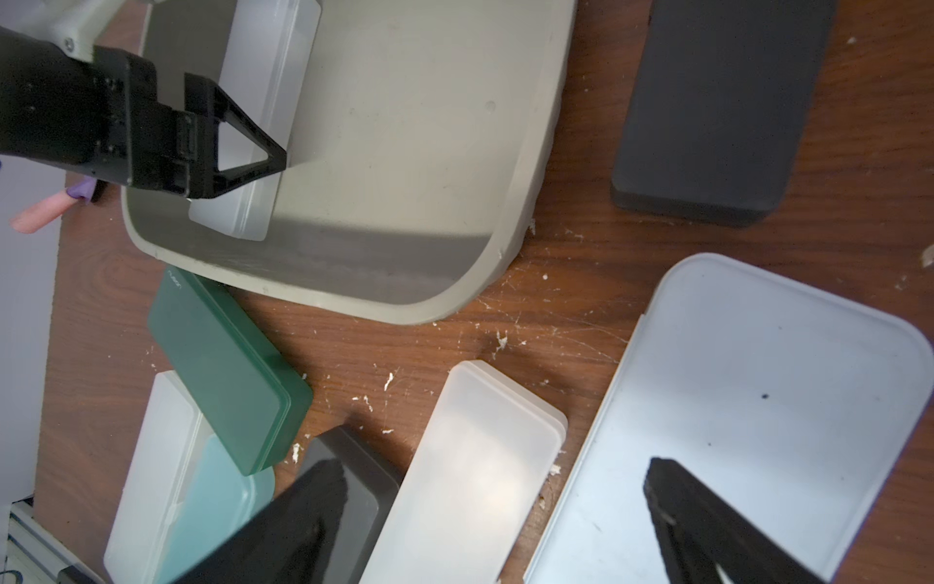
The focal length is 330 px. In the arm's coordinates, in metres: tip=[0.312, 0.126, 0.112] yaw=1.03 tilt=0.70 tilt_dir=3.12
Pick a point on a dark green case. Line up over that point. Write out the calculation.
Dark green case: at (251, 394)
Where the gripper would land: (537, 423)
Error right in the picture ≈ -0.216 m
Error up in the picture ≈ -0.001 m
Picture right, in the arm's axes = (cos(yaw), sin(yaw)) = (cos(1.03), sin(1.03)) = (0.515, 0.857)
Picture up, in the arm's axes = (-sin(yaw), cos(yaw)) = (-0.857, 0.515)
Move = error right × picture right + error up × picture up = -0.216 × (0.515, 0.857) + (-0.001) × (-0.857, 0.515) = (-0.110, -0.186) m
Target = tip + move = (0.312, 0.126) + (-0.110, -0.186) = (0.202, -0.060) m
Length of the move = √((-0.110)² + (-0.186)²) = 0.216 m
Already lined up (within 0.02 m)? 0.216 ≥ 0.02, so no
